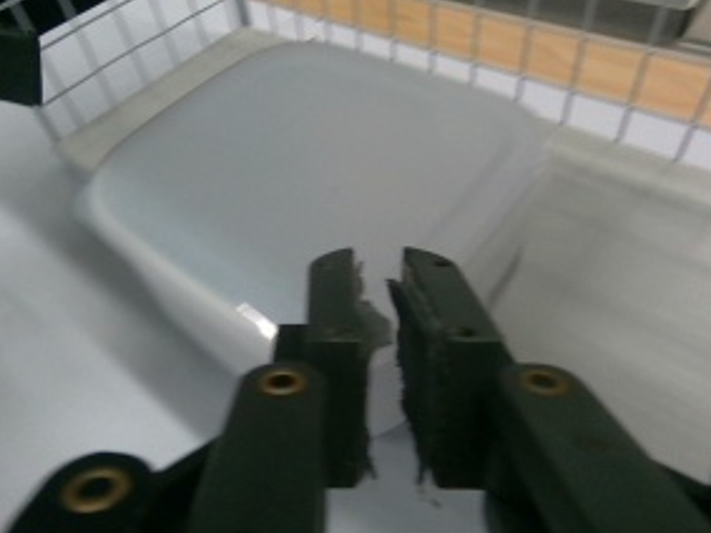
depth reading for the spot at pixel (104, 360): 0.224 meters.
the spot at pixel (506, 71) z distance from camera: 0.307 meters.
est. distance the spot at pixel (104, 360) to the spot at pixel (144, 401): 0.030 meters.
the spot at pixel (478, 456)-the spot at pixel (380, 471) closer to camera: The spot at pixel (478, 456).
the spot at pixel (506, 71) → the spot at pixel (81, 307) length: 0.253 meters.
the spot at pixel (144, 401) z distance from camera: 0.210 meters.
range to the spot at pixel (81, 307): 0.242 meters.
